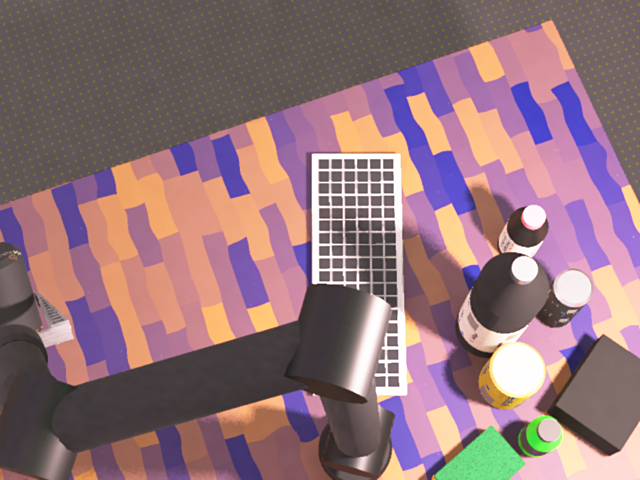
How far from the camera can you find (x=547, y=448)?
1.560 metres

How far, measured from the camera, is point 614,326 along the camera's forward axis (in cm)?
168.8

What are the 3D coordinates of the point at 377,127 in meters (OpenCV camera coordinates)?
(0.086, -0.169, 1.773)

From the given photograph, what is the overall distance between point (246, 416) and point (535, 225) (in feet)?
1.562

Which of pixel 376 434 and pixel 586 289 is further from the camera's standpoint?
pixel 586 289

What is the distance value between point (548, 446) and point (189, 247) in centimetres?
57.7

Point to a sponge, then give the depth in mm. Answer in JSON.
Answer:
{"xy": [483, 460], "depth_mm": 1592}

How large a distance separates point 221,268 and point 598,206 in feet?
1.840

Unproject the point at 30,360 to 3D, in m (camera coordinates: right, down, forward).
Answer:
(-0.277, 0.115, 1.132)

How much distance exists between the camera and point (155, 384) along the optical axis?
101.2cm

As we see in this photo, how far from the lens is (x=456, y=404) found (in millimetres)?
1652

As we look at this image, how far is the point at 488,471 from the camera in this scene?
5.208 ft

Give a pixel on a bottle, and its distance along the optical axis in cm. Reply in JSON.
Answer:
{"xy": [540, 436], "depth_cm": 153.9}

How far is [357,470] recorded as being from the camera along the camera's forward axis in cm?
148.4

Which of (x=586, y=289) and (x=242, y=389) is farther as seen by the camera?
(x=586, y=289)

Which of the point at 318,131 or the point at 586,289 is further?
the point at 318,131

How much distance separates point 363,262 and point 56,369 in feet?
1.505

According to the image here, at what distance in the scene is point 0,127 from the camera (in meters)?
2.621

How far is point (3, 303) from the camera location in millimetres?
1288
